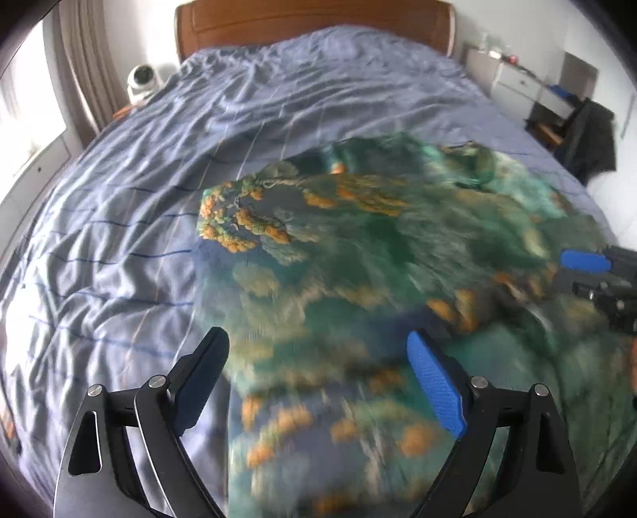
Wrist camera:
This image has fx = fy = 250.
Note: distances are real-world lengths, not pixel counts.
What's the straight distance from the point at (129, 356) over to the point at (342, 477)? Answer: about 7.2 in
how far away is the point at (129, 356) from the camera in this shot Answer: about 6.0 in
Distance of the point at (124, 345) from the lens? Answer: about 6.2 in
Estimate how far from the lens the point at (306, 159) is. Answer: about 9.8 in
